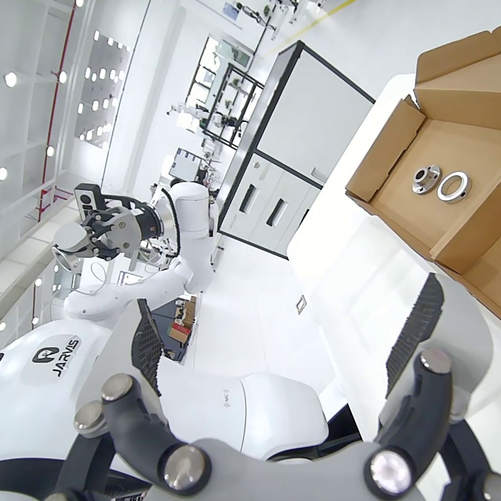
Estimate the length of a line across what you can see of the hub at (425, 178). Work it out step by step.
Real size: about 5.9 cm
Edges: (413, 191), (438, 166)
Size in the image = sqrt((438 - 413)^2 + (191 - 166)^2) = 35 px
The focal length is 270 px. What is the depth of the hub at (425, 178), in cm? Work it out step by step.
Depth = focal length * real size / size in the image = 270 * 5.9 / 35 = 45.5 cm
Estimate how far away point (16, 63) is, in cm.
352.3
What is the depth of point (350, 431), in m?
0.921
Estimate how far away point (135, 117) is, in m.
5.359
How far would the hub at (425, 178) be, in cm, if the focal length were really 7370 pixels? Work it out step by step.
Depth = focal length * real size / size in the image = 7370 * 5.9 / 35 = 1242.4 cm
